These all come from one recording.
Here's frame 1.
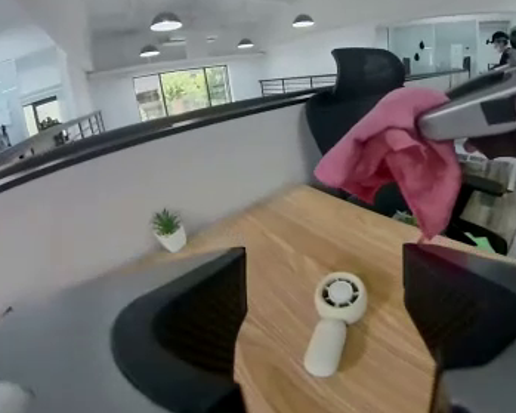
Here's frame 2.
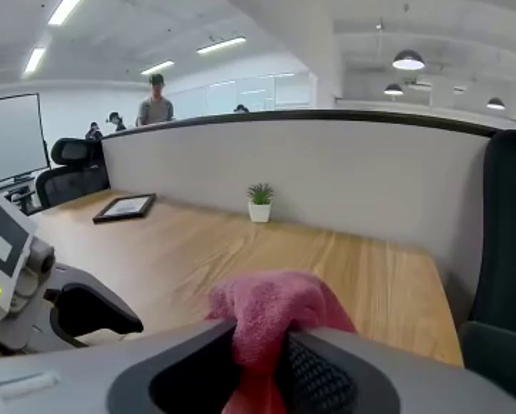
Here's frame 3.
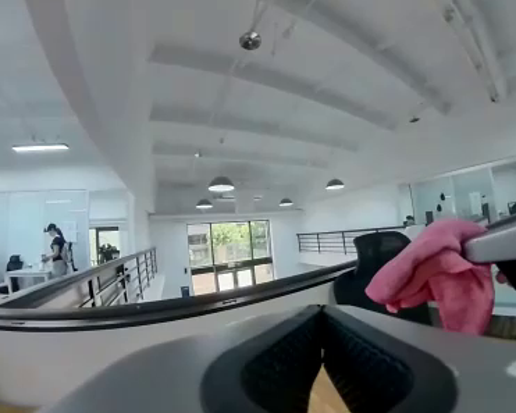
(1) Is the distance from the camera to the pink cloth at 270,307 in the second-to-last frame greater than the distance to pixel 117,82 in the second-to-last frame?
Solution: no
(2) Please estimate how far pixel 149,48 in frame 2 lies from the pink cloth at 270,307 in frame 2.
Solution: roughly 711.7 cm
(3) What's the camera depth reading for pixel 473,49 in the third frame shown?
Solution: roughly 143.5 cm
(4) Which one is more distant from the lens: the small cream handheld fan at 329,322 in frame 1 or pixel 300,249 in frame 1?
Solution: pixel 300,249 in frame 1
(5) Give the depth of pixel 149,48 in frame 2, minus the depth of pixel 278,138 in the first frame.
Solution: 420.2 cm
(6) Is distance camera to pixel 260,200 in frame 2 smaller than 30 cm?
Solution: no
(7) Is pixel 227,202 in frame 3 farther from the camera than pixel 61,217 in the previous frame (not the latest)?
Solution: yes
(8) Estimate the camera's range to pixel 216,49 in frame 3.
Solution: roughly 277.6 cm
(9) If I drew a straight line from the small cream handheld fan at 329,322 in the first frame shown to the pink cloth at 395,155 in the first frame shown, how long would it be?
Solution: roughly 23.4 cm
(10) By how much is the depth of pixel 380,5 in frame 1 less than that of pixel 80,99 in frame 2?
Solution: 126.8 cm
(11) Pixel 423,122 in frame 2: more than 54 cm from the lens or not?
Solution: no
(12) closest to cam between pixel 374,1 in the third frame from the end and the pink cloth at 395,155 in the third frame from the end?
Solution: the pink cloth at 395,155 in the third frame from the end
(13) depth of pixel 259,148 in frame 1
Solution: roughly 60.6 cm
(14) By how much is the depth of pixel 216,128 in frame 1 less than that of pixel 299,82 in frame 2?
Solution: 405.9 cm
